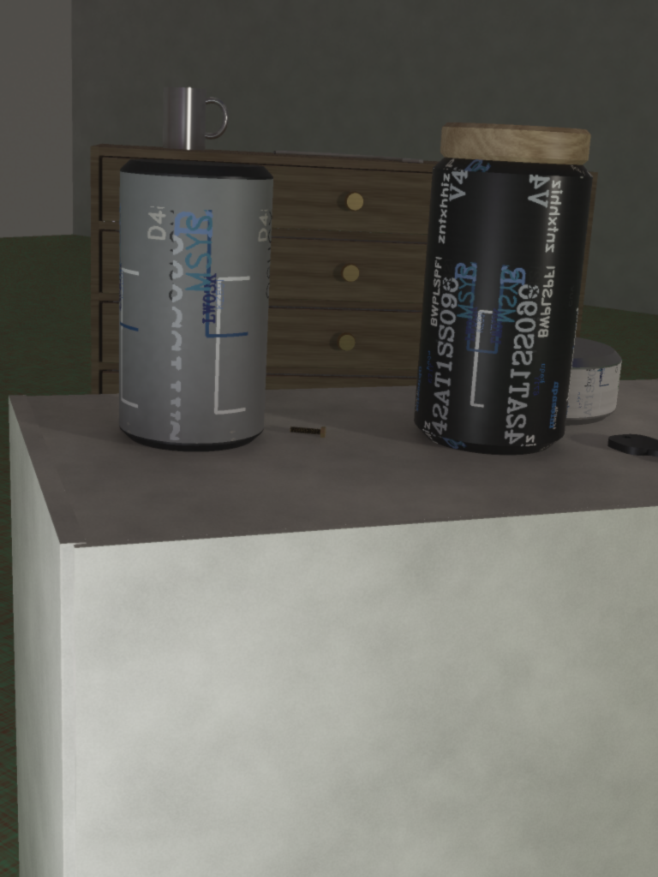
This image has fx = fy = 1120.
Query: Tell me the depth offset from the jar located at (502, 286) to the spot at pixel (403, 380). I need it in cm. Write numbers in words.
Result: One hundred twenty-three centimetres
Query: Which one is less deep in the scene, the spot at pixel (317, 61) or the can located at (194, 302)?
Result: The can located at (194, 302)
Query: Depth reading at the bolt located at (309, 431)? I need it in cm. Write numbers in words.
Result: Fifty-two centimetres
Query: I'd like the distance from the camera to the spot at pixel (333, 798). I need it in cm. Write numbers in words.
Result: Forty-three centimetres
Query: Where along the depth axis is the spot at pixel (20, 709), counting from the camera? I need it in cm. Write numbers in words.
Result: Fifty-eight centimetres
